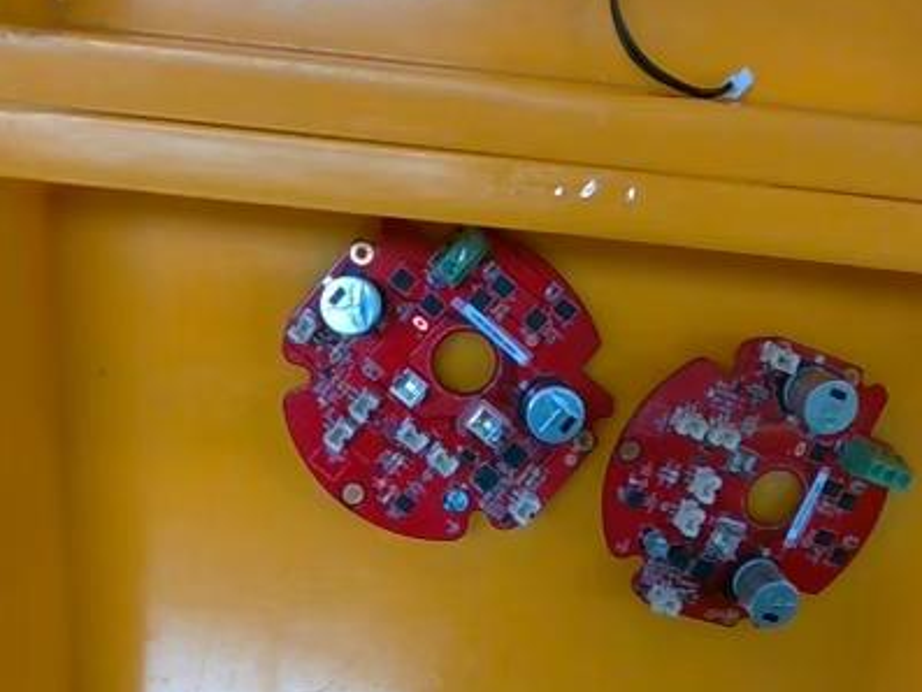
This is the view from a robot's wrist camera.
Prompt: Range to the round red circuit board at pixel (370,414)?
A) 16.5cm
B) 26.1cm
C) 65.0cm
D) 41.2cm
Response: B

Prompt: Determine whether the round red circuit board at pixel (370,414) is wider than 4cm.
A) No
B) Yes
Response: B

